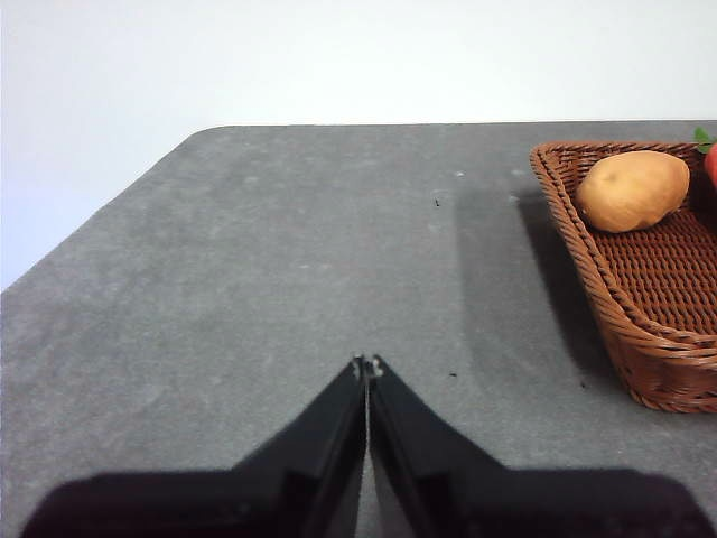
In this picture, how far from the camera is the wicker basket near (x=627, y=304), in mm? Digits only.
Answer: 244
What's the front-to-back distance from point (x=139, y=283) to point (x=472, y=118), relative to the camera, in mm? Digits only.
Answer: 322
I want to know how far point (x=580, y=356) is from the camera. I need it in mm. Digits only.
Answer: 307
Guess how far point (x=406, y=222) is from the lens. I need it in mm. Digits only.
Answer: 465
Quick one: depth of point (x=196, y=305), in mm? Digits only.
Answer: 366
